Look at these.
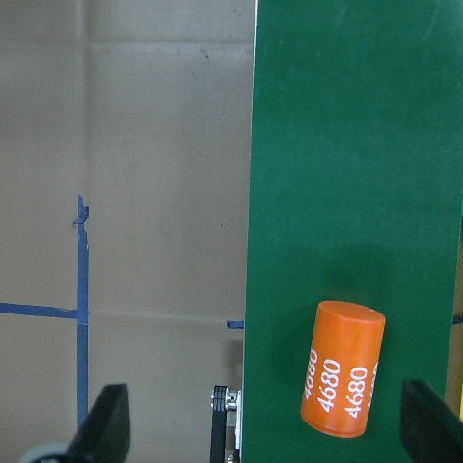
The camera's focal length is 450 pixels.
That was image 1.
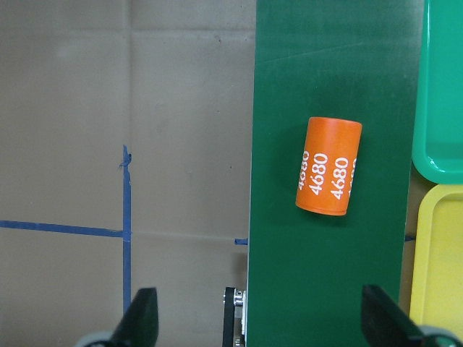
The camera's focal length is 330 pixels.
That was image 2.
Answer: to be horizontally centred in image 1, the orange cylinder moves left.
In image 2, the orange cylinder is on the right.
